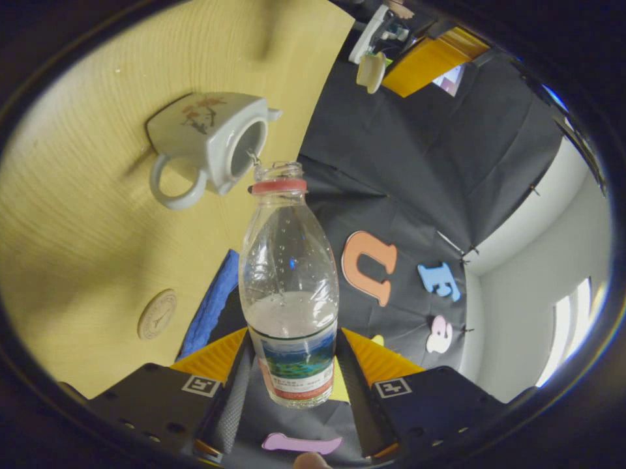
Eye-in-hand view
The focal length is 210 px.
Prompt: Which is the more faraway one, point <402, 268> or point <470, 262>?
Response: point <470, 262>

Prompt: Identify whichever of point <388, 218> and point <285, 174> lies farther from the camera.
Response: point <388, 218>

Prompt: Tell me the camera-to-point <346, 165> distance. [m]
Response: 1.049m

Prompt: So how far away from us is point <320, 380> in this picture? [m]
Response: 0.108m

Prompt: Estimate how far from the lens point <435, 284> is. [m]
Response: 1.060m

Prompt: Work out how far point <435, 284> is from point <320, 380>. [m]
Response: 1.217m

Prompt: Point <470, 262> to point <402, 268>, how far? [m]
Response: 1.115m

